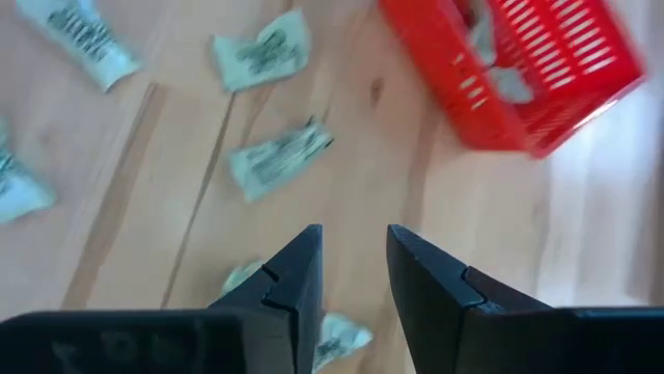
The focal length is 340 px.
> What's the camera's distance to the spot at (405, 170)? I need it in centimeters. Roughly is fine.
about 22cm
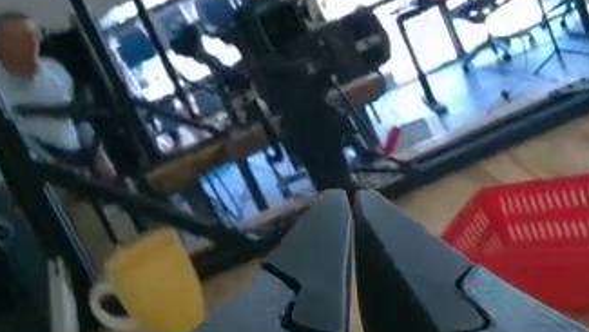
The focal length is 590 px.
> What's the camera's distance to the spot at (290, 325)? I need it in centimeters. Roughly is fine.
about 6cm
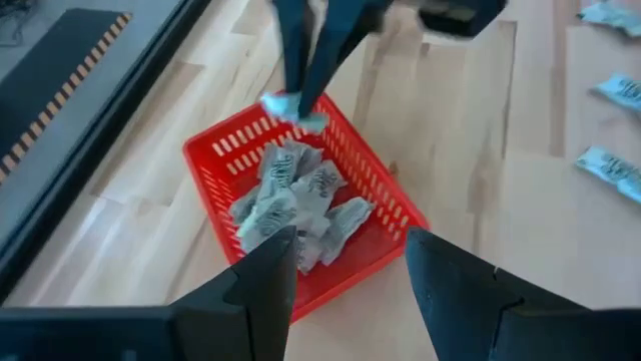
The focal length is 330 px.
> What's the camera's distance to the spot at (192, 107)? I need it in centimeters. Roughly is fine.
about 33cm
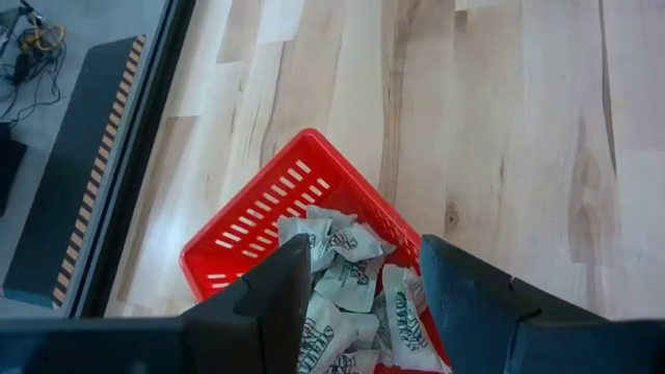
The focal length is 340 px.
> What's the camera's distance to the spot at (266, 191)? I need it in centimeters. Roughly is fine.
about 20cm
